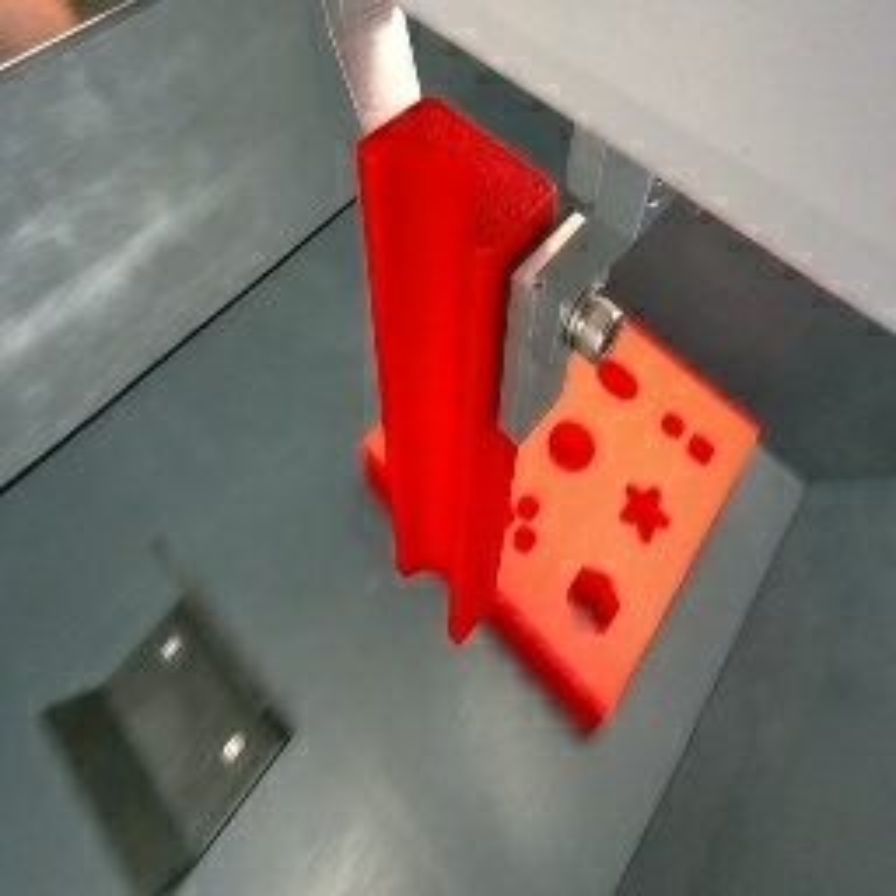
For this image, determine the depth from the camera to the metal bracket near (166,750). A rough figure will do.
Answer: 37cm.
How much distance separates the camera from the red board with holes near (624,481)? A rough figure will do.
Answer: 42cm.
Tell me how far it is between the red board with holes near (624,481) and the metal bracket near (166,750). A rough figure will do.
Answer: 36cm.
